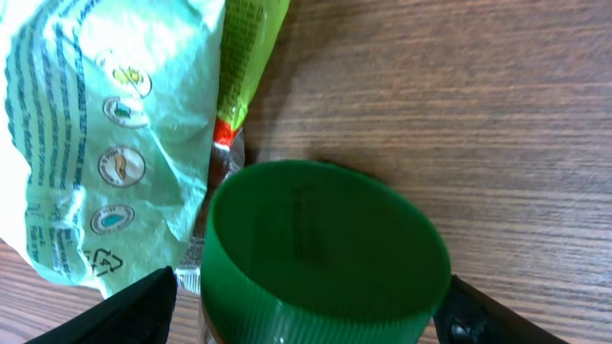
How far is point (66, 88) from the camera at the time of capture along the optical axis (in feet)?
0.25

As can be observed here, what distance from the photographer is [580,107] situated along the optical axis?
0.09m

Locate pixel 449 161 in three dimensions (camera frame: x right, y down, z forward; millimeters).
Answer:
(49, -3, 103)

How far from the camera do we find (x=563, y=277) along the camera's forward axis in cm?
10.7

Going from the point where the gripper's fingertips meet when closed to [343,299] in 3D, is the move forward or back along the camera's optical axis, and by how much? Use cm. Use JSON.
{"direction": "back", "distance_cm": 2.8}

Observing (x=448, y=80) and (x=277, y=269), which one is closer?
(x=277, y=269)

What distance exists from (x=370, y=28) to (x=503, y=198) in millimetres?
71

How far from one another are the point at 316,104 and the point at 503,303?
0.341 feet

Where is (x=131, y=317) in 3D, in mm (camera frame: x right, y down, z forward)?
(-40, 34, 71)

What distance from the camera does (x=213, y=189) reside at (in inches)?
4.61

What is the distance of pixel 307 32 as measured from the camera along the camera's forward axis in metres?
0.10

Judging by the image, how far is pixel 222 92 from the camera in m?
0.10

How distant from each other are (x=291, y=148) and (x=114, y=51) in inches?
2.59

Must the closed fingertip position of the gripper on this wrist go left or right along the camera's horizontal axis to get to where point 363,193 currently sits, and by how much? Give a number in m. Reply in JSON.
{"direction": "right", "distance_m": 0.020}

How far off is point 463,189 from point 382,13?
2.49 inches

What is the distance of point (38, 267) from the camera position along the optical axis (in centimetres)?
9.6

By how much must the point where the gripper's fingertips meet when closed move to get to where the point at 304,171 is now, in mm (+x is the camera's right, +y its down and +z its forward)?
(1, -35, 8)

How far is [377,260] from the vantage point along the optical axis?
0.08m

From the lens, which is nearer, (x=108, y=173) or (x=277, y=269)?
(x=277, y=269)

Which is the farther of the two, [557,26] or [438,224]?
[438,224]

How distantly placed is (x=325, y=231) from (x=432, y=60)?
6.0cm

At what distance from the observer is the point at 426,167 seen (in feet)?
0.35

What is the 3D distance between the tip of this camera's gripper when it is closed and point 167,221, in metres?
0.05

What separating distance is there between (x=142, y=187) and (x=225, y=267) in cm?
4.9

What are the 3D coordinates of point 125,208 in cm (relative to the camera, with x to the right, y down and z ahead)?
(-5.8, 1.2, 10.0)
